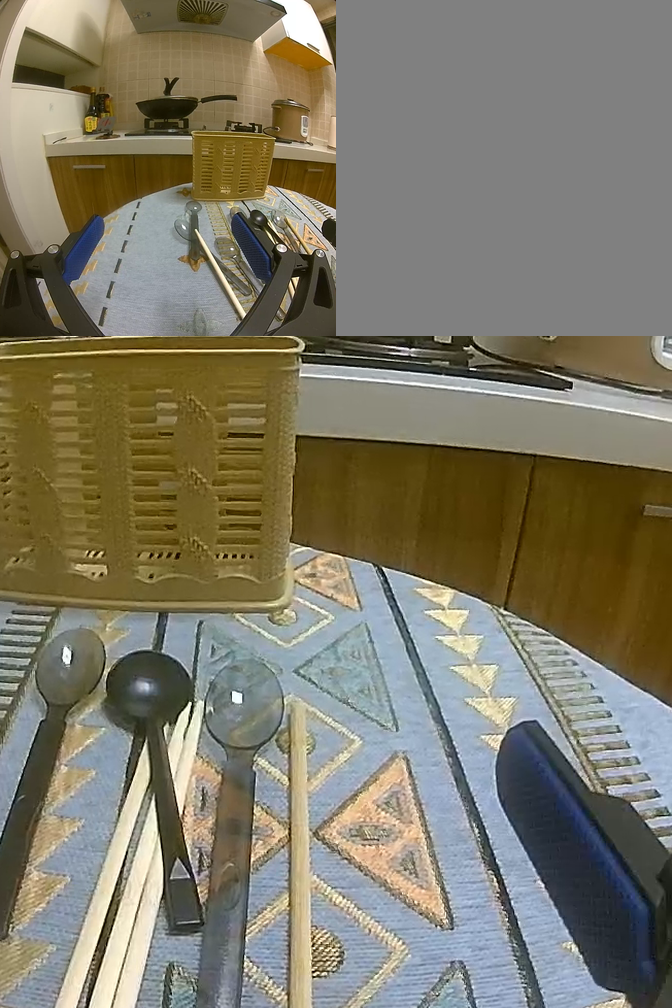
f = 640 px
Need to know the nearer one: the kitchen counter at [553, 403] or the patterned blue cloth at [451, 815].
the patterned blue cloth

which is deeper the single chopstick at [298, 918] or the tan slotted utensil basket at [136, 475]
the tan slotted utensil basket

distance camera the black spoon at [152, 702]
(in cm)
roughly 26.6 centimeters

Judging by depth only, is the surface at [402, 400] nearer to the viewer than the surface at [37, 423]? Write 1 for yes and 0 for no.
0

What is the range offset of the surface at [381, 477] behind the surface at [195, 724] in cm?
roughly 26.5 centimeters

